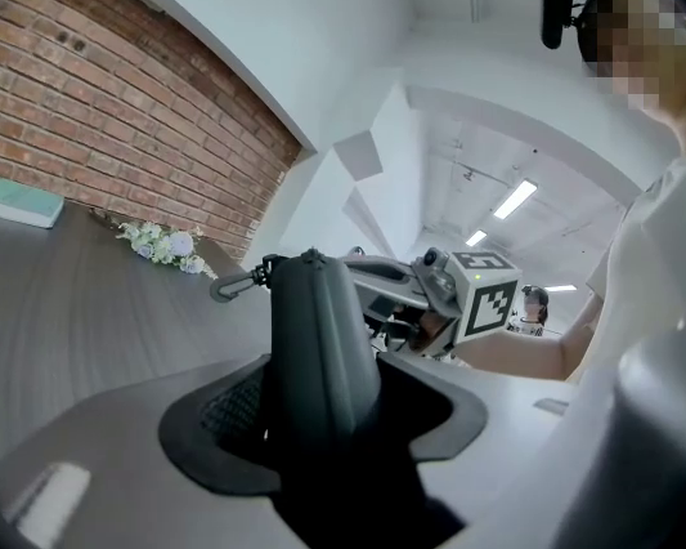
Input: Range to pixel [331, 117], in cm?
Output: 86.0cm from the camera.
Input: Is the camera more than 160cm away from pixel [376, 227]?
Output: yes
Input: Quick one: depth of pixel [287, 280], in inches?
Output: 4.4in from the camera.
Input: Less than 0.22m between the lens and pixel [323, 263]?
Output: yes
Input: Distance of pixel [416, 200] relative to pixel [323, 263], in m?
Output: Around 3.854m, point to point.
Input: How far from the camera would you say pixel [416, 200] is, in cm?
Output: Looks like 342.5cm.
